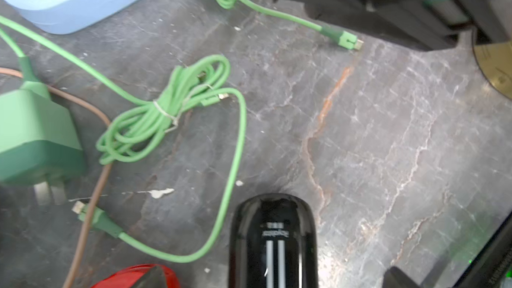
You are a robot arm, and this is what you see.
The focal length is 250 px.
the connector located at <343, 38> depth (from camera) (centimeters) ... 21
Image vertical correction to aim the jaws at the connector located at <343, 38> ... up
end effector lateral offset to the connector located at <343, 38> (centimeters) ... right by 6
